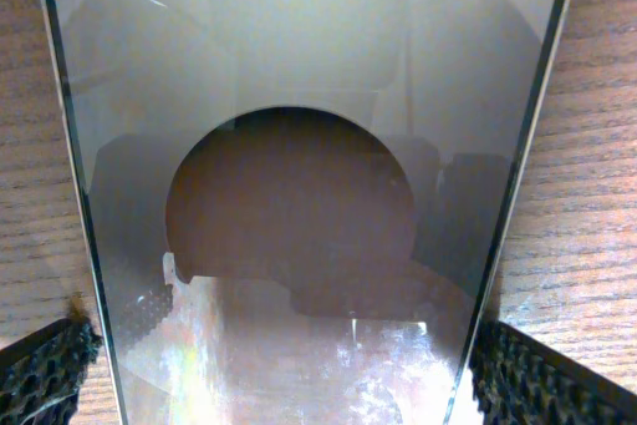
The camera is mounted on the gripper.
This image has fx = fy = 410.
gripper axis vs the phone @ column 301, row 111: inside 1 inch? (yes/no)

No.

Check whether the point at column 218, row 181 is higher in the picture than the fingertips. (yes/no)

Yes.

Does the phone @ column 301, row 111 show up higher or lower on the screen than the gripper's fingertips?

Higher.

